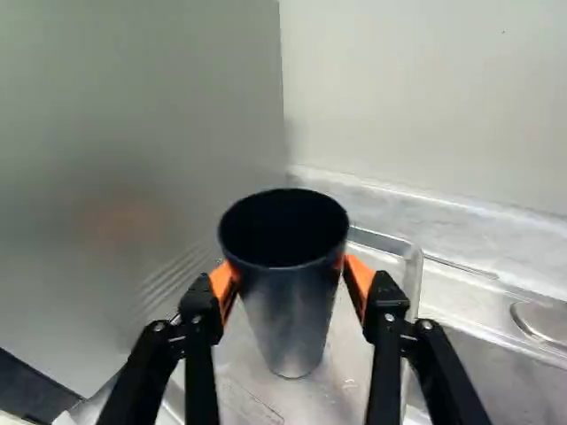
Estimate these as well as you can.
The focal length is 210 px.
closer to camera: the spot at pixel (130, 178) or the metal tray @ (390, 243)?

the spot at pixel (130, 178)

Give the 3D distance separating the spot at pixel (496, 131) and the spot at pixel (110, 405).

41.9 centimeters

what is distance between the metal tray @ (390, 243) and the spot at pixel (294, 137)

25.5 centimeters

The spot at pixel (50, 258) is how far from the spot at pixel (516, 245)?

49.3 centimeters

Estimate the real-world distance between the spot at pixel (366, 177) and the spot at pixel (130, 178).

33.4 centimeters

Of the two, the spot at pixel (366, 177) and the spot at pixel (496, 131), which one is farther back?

the spot at pixel (366, 177)

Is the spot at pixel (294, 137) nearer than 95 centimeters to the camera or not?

yes

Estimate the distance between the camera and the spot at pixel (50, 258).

13.2 centimeters

